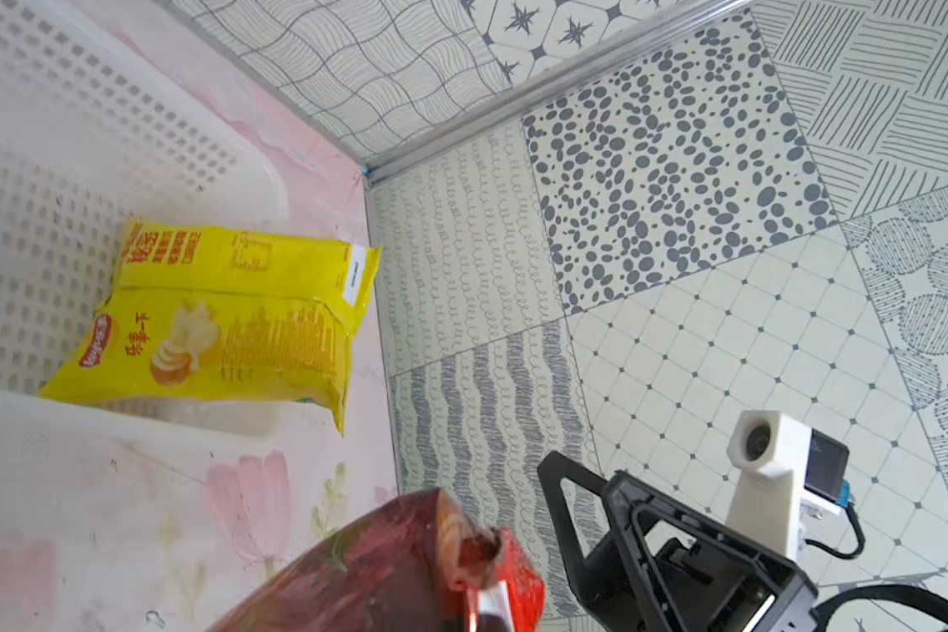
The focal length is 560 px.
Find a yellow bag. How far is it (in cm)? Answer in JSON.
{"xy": [229, 316], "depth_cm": 41.4}
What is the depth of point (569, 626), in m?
0.703
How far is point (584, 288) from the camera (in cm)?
78.5
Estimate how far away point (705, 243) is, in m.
0.722
